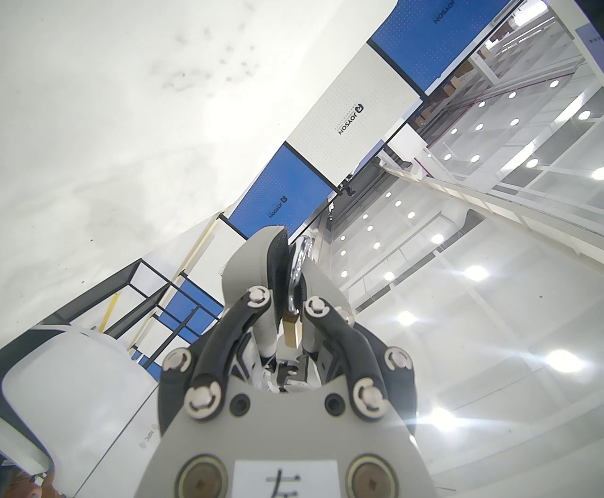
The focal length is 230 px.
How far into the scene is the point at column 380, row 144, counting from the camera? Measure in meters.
Approx. 2.831 m.
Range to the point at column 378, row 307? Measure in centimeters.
Approx. 935.5 cm.
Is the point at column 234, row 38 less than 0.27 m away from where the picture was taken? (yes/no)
Yes.
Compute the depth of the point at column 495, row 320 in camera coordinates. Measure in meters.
Approx. 6.699 m.
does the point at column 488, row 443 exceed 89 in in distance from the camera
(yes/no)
Yes.
